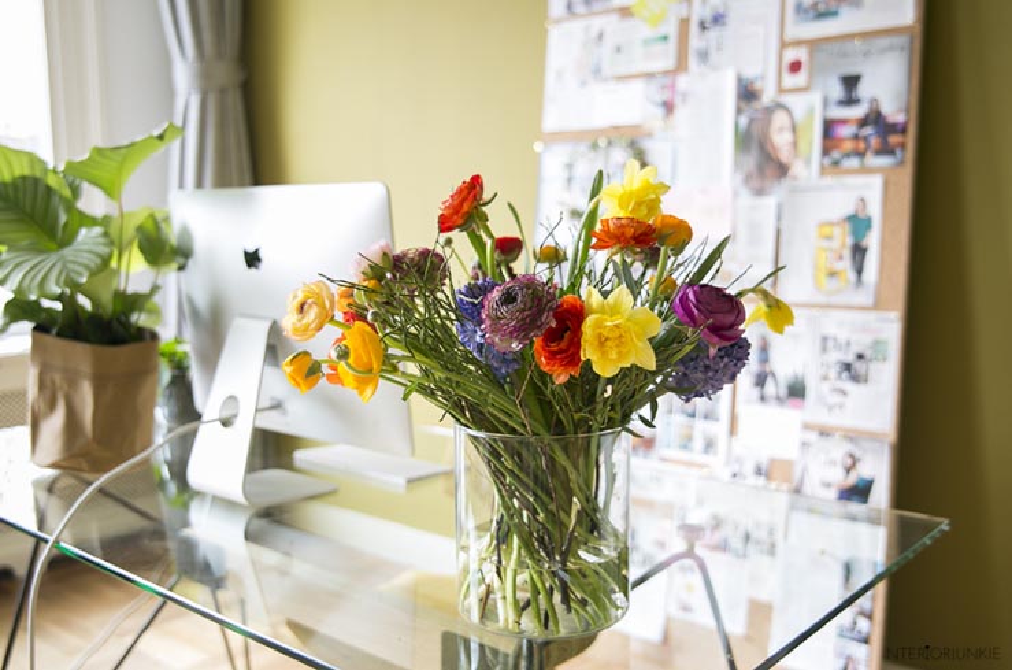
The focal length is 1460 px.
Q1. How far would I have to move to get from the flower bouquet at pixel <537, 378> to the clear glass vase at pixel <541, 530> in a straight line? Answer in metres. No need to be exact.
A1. 0.16 metres

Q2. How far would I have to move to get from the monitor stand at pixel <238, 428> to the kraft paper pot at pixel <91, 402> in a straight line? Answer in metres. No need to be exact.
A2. 0.25 metres

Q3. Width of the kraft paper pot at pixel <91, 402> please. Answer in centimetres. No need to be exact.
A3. 21 centimetres

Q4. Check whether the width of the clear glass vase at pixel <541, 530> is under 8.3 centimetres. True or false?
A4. False

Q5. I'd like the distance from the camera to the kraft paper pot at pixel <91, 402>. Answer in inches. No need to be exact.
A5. 83 inches

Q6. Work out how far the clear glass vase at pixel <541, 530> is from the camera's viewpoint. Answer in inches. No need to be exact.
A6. 61 inches

